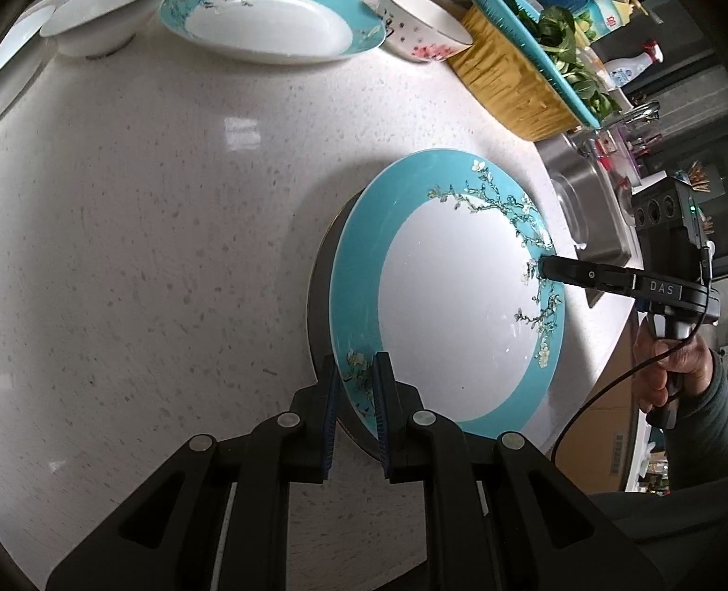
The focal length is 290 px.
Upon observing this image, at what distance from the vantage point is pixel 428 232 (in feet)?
0.624

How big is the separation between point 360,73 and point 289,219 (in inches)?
7.03

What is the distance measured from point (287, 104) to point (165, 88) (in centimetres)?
10.2

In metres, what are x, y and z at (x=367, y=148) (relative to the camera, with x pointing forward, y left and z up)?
(0.205, -0.003, 0.114)

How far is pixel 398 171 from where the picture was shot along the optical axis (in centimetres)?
16.1

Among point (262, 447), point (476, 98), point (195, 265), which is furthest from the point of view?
point (476, 98)

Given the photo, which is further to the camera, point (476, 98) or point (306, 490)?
point (476, 98)

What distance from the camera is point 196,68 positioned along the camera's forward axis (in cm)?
14.9

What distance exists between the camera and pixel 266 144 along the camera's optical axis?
0.559 feet

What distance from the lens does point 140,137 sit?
0.426 feet

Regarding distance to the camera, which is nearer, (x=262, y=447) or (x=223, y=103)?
(x=262, y=447)

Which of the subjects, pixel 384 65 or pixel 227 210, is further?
pixel 384 65

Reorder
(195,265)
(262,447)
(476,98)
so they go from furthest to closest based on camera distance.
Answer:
(476,98) → (195,265) → (262,447)

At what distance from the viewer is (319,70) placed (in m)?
0.200

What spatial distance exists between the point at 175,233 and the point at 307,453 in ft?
0.457

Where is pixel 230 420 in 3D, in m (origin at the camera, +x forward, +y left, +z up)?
(0.138, 0.073, -0.069)

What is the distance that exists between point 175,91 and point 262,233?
142 millimetres

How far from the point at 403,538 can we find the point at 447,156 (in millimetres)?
283

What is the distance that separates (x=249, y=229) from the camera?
0.523 ft

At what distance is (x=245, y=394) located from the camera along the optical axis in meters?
0.144

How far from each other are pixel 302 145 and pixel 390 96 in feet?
0.384

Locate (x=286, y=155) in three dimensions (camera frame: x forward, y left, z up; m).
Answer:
(0.176, 0.052, 0.094)

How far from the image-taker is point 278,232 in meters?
0.167
